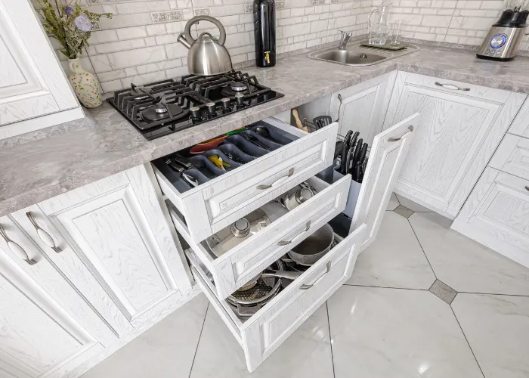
Prompt: Measure how far the surface at column 66, row 236 and the surface at column 511, row 160 are from each other.
[1] 176.4 cm
[2] 89.2 cm
Response: 1

Prompt: Check: the stainless steel kettle nearer than 200 cm to camera?
[1] No
[2] Yes
Response: 2

Prompt: Note to self: check how much farther the ceramic vase at column 85, row 85 is from the camera than the surface at column 66, row 236.
[1] 19.5 cm
[2] 42.4 cm
Response: 1

Prompt: Work out how far the ceramic vase at column 85, row 85 is from the surface at column 63, row 224.
[1] 15.9 cm
[2] 52.5 cm
[3] 28.9 cm
[4] 8.8 cm
Response: 2

